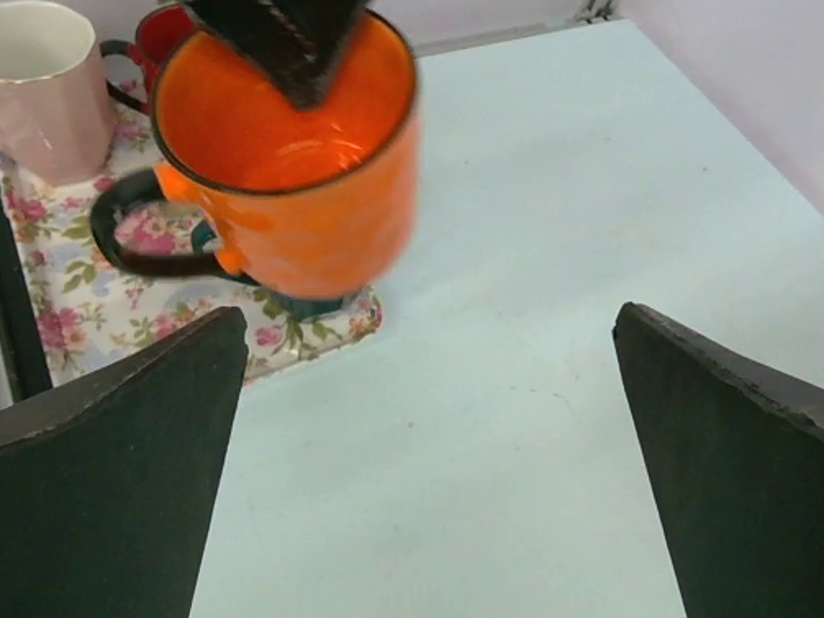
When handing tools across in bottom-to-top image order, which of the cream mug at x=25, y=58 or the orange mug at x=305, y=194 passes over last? the cream mug
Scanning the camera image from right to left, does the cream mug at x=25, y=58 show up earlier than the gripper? no
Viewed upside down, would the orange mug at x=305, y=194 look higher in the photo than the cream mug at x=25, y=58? yes
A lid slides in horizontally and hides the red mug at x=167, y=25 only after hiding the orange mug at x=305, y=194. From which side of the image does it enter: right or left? right
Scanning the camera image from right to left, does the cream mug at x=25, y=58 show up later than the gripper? yes
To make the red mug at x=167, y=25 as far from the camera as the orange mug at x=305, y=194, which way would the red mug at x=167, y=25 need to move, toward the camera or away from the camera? toward the camera
